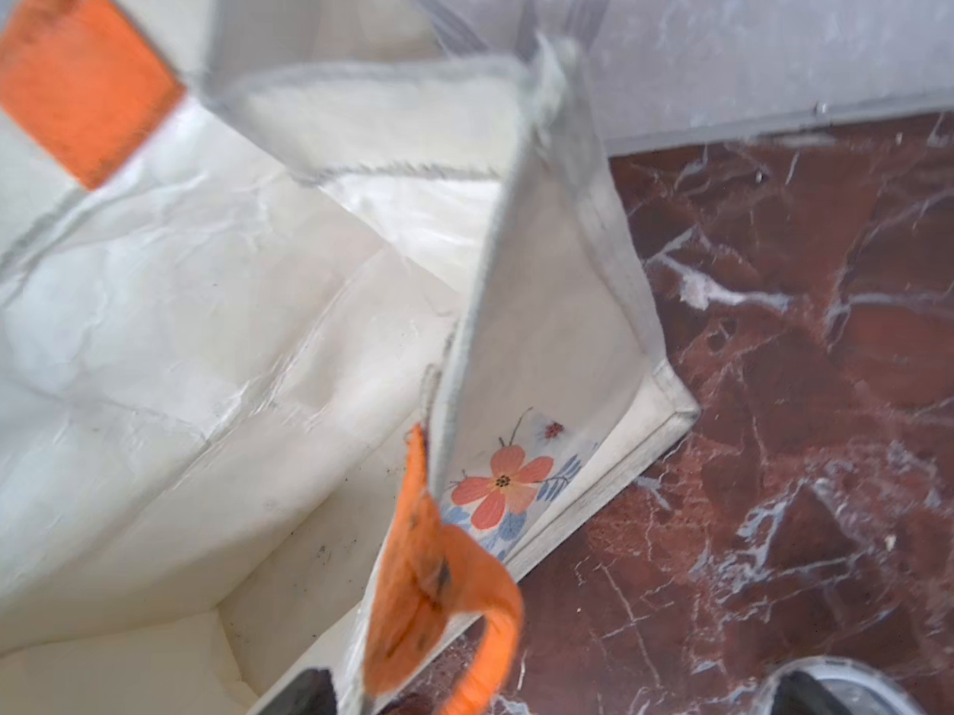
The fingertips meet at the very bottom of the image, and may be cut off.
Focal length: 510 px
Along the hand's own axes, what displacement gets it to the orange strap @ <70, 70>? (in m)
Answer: 0.113 m left, 0.099 m up, 0.076 m forward
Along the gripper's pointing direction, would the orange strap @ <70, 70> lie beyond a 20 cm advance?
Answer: no
